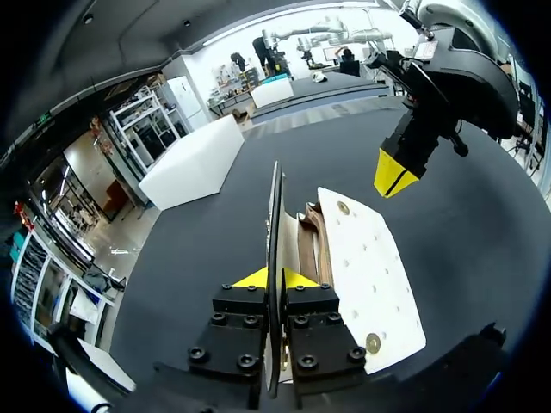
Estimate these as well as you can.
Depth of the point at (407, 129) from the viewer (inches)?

4.4 inches

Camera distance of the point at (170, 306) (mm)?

292 millimeters

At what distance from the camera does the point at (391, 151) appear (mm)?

127 millimeters

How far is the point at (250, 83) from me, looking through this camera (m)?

4.405 meters

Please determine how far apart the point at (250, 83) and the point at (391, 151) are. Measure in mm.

5562 millimeters

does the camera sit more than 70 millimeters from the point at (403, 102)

yes

